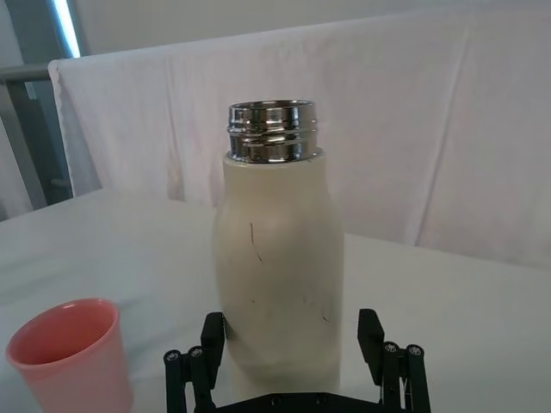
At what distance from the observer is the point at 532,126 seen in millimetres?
411

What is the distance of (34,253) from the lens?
0.527 metres

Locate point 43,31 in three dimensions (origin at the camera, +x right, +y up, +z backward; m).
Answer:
(-0.740, 0.570, -1.060)

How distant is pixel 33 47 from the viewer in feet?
3.487

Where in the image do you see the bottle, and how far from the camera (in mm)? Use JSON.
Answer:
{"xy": [277, 269], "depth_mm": 143}

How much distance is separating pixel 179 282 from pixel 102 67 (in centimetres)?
61.8

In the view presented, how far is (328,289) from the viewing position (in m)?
0.163

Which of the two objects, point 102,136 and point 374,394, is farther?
point 102,136

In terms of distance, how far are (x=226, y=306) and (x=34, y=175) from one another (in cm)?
125.9

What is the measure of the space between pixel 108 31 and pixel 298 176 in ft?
3.762

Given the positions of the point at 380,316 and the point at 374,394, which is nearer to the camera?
the point at 374,394

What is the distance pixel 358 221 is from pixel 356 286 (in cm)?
18.6

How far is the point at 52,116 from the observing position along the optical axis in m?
1.050

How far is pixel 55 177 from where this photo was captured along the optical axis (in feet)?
3.779

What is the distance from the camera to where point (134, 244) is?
0.540 m

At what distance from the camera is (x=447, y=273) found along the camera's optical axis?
1.386 ft

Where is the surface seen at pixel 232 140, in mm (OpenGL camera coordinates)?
(-20, 31, -147)

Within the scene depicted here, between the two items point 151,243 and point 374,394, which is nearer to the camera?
point 374,394
